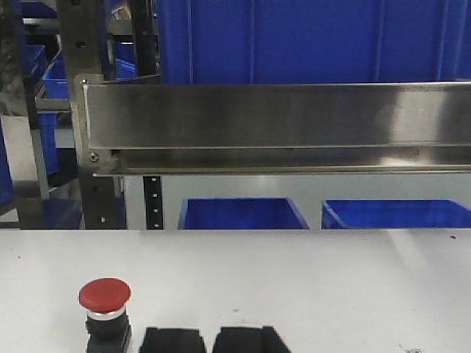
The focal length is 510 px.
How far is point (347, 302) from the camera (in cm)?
48.0
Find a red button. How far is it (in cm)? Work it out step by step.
Pixel: (104, 295)
Endpoints: (79, 295), (129, 295)
Size in the image = 129 - 79 = 50 px
Actual size ~ 3.6 cm
Depth = focal length * actual size / size in the image = 510 * 3.6 / 50 = 36.7 cm
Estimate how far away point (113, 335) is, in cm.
37.7
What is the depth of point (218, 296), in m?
0.492
